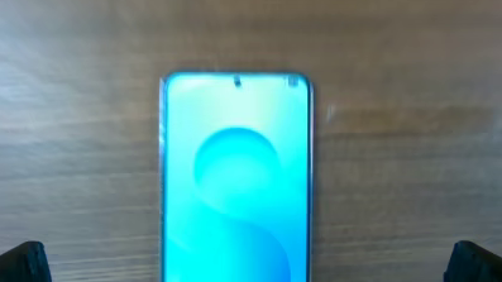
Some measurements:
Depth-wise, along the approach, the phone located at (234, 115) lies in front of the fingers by 11cm.
